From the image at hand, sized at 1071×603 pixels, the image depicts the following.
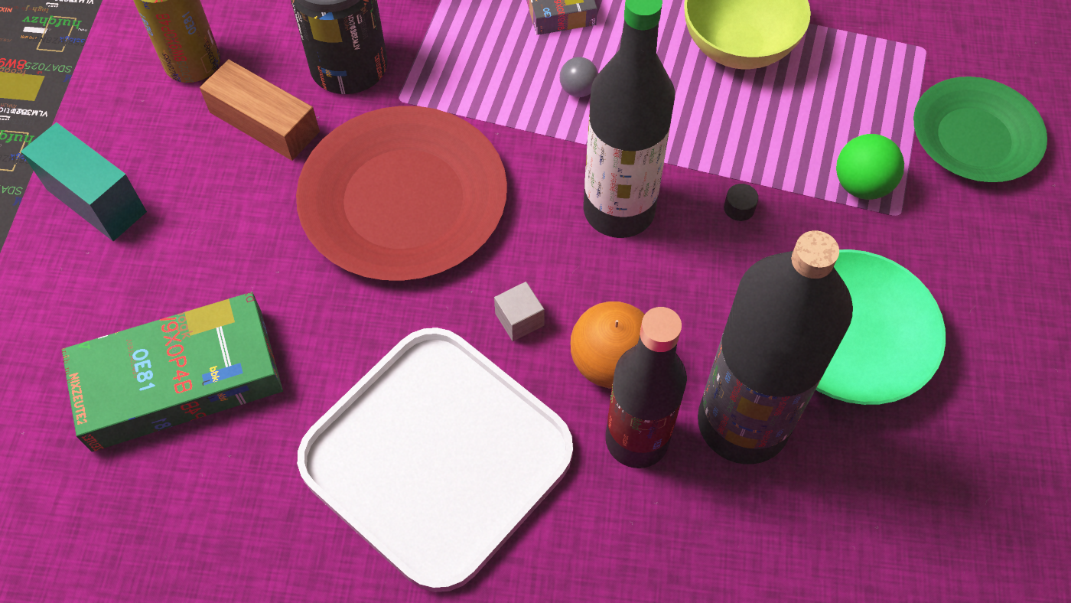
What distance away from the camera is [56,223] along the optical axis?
1153 millimetres

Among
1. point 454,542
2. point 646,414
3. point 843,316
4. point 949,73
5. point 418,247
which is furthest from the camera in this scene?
point 949,73

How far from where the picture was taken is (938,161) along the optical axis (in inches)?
45.82

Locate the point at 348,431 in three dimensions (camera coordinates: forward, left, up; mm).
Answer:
(1038, 175, -122)

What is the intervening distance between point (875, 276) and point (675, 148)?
0.828 ft

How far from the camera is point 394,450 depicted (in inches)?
40.51

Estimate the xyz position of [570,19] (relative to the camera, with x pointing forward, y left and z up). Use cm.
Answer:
(126.2, -4.0, 32.1)

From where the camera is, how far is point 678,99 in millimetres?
1229

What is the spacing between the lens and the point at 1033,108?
1197mm

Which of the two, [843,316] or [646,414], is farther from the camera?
[646,414]

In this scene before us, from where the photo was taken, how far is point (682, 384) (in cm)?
90.5

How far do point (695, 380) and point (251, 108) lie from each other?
543mm

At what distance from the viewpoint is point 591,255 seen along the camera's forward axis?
113.3cm

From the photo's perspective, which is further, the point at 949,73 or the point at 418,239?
the point at 949,73

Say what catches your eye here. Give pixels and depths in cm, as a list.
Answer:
- bottle (775, 350): 82.4 cm
- ball (870, 166): 111.1 cm

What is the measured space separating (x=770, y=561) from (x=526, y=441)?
244 millimetres

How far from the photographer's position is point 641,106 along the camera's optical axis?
3.177 ft

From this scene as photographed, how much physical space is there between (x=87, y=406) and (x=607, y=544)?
48.9cm
